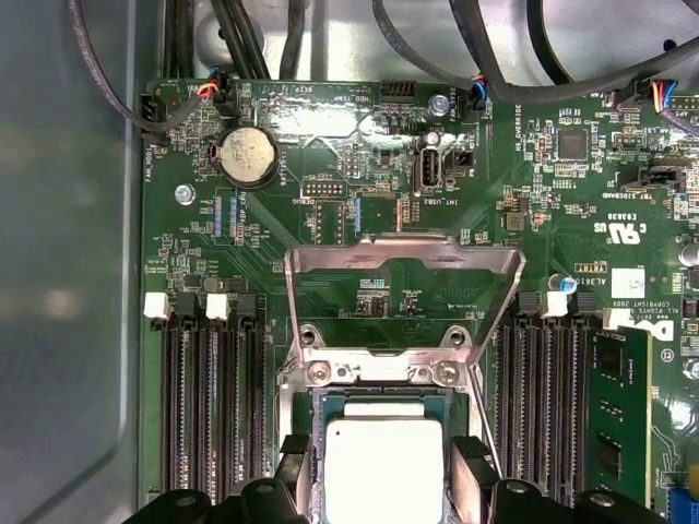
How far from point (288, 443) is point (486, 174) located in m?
0.119

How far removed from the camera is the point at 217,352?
157 mm

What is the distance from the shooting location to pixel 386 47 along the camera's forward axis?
0.582ft

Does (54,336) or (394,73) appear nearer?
(54,336)

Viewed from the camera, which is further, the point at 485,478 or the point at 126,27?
the point at 126,27

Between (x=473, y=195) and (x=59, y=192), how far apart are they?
13.5 centimetres

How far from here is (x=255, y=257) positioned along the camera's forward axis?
0.530 feet

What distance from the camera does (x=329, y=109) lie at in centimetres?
16.2

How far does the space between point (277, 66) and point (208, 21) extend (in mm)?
34

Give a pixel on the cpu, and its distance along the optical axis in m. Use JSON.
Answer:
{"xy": [384, 471], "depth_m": 0.148}

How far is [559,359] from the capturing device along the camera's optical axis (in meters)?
0.160

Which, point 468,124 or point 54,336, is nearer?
point 54,336

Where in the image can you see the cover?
[401,251]

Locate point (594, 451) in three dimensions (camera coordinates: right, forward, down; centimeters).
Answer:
(8.8, 15.4, 6.6)

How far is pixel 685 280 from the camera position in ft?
0.541

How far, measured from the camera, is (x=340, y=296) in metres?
0.162

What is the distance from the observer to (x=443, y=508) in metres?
0.152

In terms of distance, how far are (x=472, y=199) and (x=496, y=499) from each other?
4.08 inches

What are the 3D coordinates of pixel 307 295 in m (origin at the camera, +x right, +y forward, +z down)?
(-0.016, 0.162, 0.010)
